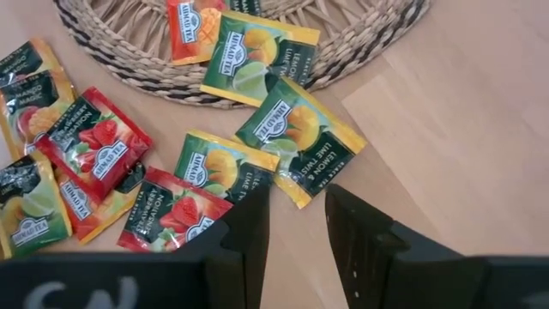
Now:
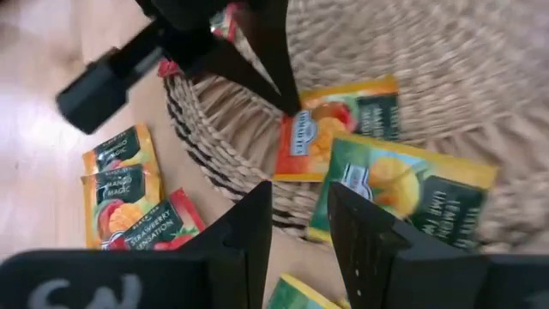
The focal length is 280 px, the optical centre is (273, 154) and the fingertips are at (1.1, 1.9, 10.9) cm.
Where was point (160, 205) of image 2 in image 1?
[76, 103]
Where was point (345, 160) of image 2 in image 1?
[228, 30]
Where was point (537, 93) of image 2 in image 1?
out of view
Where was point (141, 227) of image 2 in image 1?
[63, 123]
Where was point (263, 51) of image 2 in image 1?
out of view
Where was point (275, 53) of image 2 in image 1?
out of view
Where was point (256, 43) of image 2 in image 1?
out of view
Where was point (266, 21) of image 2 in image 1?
out of view
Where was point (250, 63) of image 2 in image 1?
out of view
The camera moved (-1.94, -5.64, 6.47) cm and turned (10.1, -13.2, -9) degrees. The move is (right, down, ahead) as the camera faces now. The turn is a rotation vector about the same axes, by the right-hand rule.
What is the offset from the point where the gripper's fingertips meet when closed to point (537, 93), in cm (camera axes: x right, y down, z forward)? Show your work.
In image 1: out of view, so can't triangulate
Depth ≈ 15.4 cm
Right of the camera ≈ 14.7 cm
Down from the camera ≈ -3.4 cm
From the fingertips = (right, down, depth) − fingertips = (14.7, -3.4, 15.4) − (1.1, 1.9, 10.9) = (13.6, -5.3, 4.5) cm
Would the fingertips close on that exact spot? no
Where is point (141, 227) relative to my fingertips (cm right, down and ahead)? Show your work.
In image 1: (63, 123)
Lens distortion: small
With the camera's turn undone = (63, 123) rotated by (-10.1, 13.2, 9) degrees = (154, 150)
Parallax in y = 150 − 227 = -77 px
Pixels from centre = 150 − 154 = -4 px
Depth = (focal length × move down − pixels from centre × move ahead) ÷ parallax = (280 × (-5.64) − (-4) × 6.47) ÷ (-77) = (-1579.2 − (-25.88)) ÷ (-77) = -1553.32 ÷ (-77) = 20.2 cm
Right of the camera = (x − centre x) × depth ÷ focal length = (141 − 273) × 20.2 ÷ 280 = -9.5 cm
Down from the camera = (y − centre y) × depth ÷ focal length = (227 − 154) × 20.2 ÷ 280 = 5.3 cm
From the fingertips = (right, down, depth) − fingertips = (-9.5, 5.3, 20.2) − (1.1, 1.9, 10.9) = (-10.6, 3.4, 9.3) cm
Would the fingertips close on that exact spot? no
